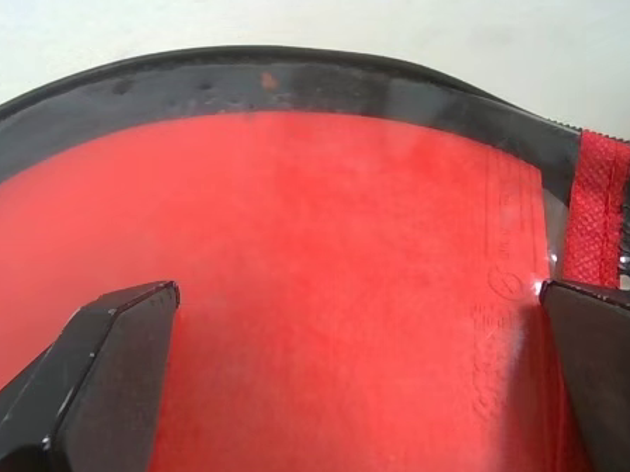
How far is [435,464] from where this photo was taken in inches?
3.53

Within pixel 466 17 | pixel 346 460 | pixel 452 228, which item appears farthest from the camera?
pixel 466 17

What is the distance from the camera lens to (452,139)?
0.131m

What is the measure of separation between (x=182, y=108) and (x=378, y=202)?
6.1 centimetres

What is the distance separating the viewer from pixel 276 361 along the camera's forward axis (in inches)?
4.02

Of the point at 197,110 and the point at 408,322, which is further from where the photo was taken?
the point at 197,110

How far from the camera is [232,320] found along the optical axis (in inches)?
4.25

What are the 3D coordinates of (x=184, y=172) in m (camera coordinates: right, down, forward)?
(-0.030, -0.015, 0.131)

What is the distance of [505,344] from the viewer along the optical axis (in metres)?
0.100

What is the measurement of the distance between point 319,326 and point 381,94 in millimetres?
66

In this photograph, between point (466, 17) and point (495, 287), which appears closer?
point (495, 287)

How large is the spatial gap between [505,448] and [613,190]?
5.7cm

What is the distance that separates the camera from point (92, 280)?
0.378 ft

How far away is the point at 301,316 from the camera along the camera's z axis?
107 millimetres

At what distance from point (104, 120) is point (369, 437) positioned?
0.103 m

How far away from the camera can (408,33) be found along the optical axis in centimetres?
17.2

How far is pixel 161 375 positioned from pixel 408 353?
0.044 metres

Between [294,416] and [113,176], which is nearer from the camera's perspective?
[294,416]

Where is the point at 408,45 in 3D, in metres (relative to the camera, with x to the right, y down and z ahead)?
(0.028, -0.057, 0.169)

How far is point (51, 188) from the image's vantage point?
128 mm

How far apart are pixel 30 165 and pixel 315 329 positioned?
82 mm

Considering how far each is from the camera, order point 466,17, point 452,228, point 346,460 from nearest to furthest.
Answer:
point 346,460 → point 452,228 → point 466,17

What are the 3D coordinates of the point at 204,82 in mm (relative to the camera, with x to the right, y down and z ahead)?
(-29, -41, 150)
